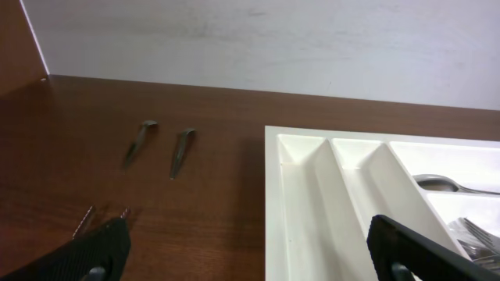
For the fork at pixel (488, 239) to reach the metal spoon at pixel (148, 123), which depth direction relative to the camera is needed: farther or closer?
A) farther B) closer
=> A
To bring the metal spoon at pixel (148, 123) to the fork at pixel (488, 239), should the robot move it toward the left or the right side of the image?
A) left B) right
=> B
Toward the metal spoon at pixel (148, 123) in the image: is the fork at pixel (488, 239) moved up or down?
A) up B) down
=> A
